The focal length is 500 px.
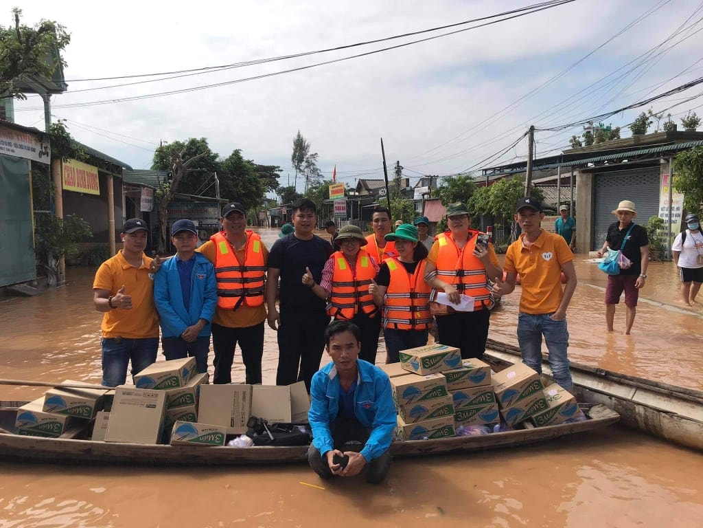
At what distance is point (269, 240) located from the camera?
3400 cm

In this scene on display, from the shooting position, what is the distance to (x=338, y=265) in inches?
165

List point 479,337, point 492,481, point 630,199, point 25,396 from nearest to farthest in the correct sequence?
1. point 492,481
2. point 479,337
3. point 25,396
4. point 630,199

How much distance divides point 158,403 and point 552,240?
331 cm

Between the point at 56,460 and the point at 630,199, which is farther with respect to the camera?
the point at 630,199

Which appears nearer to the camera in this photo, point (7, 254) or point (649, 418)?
point (649, 418)

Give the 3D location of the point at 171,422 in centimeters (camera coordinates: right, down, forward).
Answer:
(-131, 116, 368)

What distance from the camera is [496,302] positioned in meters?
9.77

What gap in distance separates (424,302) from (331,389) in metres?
1.25

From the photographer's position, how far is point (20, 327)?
856 cm

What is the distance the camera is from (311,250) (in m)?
4.30

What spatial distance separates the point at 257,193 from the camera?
33.9 metres

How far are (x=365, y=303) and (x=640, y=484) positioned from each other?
230 centimetres

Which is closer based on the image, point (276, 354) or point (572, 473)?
point (572, 473)

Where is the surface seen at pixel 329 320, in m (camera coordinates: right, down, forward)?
(-0.20, 0.50, 4.45)

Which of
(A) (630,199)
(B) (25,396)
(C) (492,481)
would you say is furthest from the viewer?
(A) (630,199)

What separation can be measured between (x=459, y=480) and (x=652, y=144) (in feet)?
63.3

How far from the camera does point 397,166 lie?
34938mm

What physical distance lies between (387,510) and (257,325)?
189cm

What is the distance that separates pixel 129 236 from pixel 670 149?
1641 centimetres

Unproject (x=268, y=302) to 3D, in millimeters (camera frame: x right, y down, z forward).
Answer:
(-708, 326, 4305)

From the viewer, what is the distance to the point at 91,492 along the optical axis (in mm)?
3293

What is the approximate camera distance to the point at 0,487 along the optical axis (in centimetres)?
333
